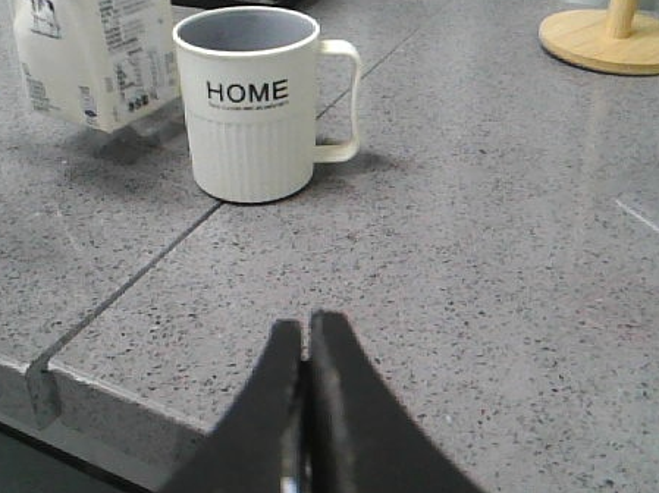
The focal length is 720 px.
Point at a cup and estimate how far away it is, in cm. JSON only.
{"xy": [248, 59], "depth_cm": 37.4}
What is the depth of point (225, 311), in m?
0.35
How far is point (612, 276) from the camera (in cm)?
36.3
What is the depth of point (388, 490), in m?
0.07
